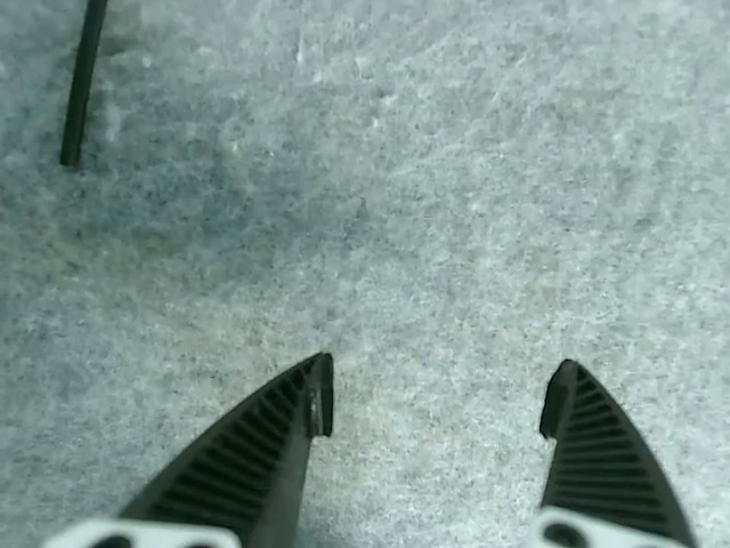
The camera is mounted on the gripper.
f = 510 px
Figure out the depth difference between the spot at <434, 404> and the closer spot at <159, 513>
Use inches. 4.4 in
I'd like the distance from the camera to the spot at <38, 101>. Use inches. 7.1 in
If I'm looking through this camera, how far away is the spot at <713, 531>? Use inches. 7.6 in
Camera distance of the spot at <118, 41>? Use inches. 7.0 in
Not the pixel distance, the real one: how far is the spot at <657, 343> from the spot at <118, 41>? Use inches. 8.6 in
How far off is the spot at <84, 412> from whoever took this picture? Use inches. 7.5 in
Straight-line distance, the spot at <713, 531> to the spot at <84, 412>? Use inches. 9.4 in
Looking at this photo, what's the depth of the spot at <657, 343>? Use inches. 7.4 in
